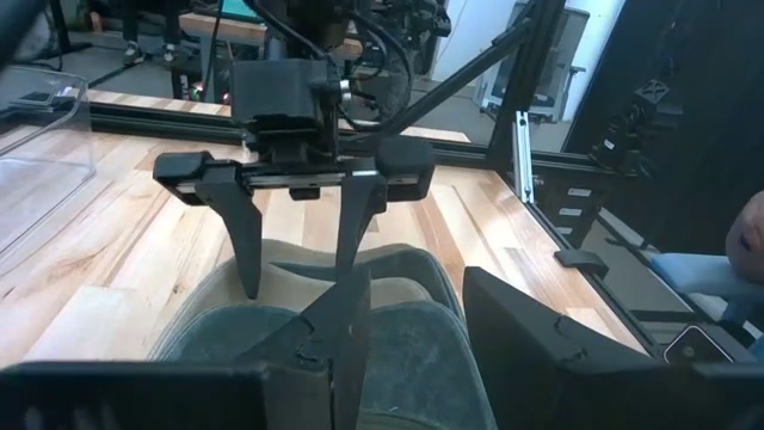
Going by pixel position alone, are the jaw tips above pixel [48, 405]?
Yes
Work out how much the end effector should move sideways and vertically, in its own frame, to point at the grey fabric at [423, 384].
Right by 1.1 centimeters, then down by 10.0 centimeters
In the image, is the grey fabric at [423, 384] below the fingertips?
Yes
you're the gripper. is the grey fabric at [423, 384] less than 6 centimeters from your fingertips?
No
